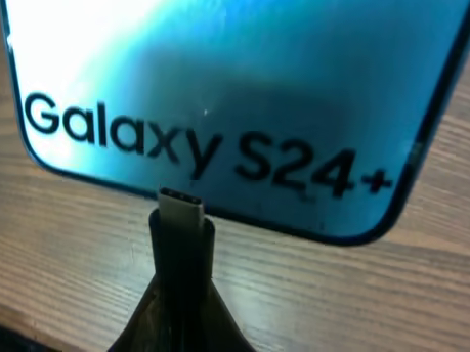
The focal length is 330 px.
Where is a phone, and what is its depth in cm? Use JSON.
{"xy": [251, 95], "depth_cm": 5.3}
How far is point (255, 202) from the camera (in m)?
0.060
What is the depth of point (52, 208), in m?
0.272
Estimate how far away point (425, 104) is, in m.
0.046
